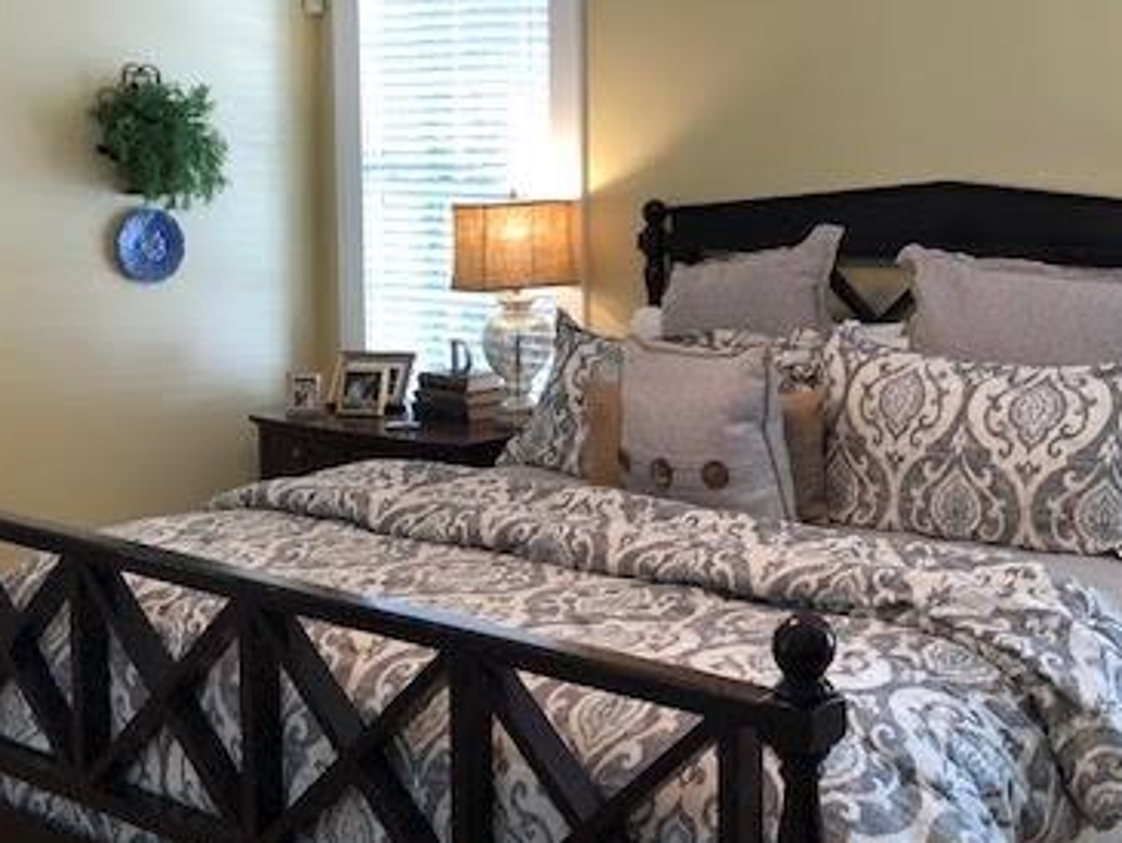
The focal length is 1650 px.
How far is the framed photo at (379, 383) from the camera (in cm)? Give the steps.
Opposite edges: (337, 382), (410, 382)
Real span ~ 20.5 cm
Apparent span = 410 - 337 = 73 px
Distance from the camera = focal length * real span / apparent span = 1650 * 20.5 / 73 = 463.4 cm
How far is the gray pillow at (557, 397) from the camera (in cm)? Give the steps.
Opposite edges: (596, 331), (538, 469)
Real span ~ 32.2 cm
Apparent span = sqrt((596 - 538)**2 + (469 - 331)**2) = 150 px
Distance from the camera = focal length * real span / apparent span = 1650 * 32.2 / 150 = 354.2 cm
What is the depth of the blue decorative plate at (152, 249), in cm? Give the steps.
Opposite edges: (147, 205), (147, 285)
Real span ~ 22.6 cm
Apparent span = 285 - 205 = 80 px
Distance from the camera = focal length * real span / apparent span = 1650 * 22.6 / 80 = 466.1 cm
